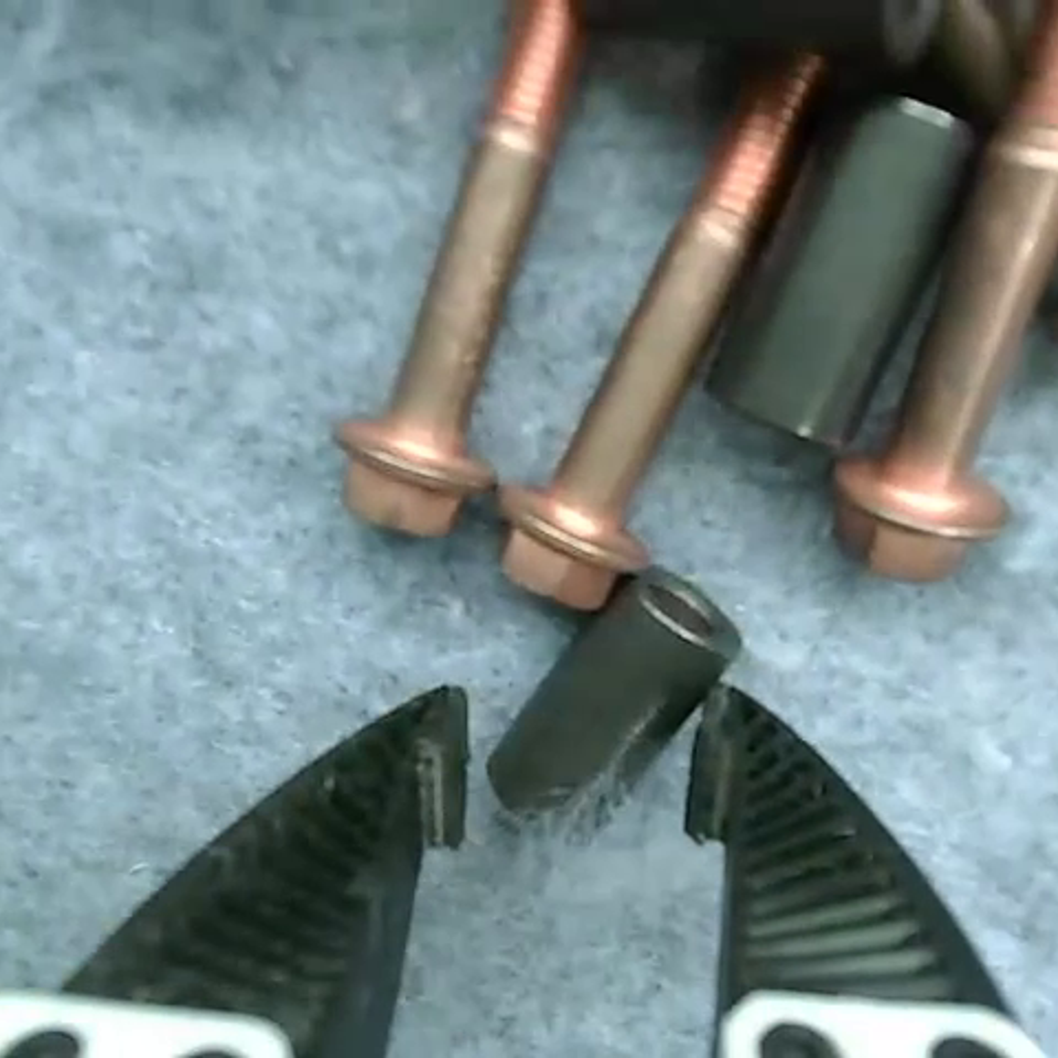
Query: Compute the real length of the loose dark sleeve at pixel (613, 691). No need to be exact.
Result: close to 3 centimeters
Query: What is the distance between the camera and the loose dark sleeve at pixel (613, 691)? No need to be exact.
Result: I'd say 11 centimeters.
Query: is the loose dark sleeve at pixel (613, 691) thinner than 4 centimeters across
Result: Yes.
